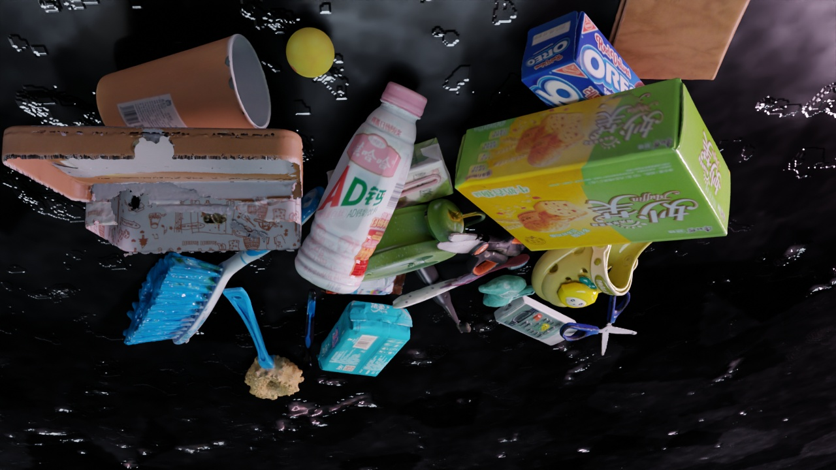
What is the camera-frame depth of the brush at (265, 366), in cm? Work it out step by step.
Edge pixels: (223, 289), (295, 392)
Physical size across the line of sight ≈ 17.4 cm
Size in the image = √((295 − 223)² + (392 − 289)²) = 126 px
Focal length ≈ 600 px
Depth = focal length × physical size / size in the image = 600 × 17.4 / 126 = 82.9 cm
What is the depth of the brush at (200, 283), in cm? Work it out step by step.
Edge pixels: (163, 340), (316, 188)
Physical size across the line of sight ≈ 24.7 cm
Size in the image = √((316 − 163)² + (340 − 188)²) = 216 px
Depth = focal length × physical size / size in the image = 600 × 24.7 / 216 = 68.6 cm
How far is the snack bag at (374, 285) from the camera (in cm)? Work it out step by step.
Edge pixels: (351, 293), (403, 284)
Physical size across the line of sight ≈ 6.7 cm
Size in the image = √((403 − 351)² + (293 − 284)²) = 53 px
Depth = focal length × physical size / size in the image = 600 × 6.7 / 53 = 75.8 cm
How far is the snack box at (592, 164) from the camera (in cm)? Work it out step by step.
Edge pixels: (454, 184), (726, 162)
Physical size across the line of sight ≈ 25.8 cm
Size in the image = √((726 − 454)² + (184 − 162)²) = 273 px
Depth = focal length × physical size / size in the image = 600 × 25.8 / 273 = 56.7 cm
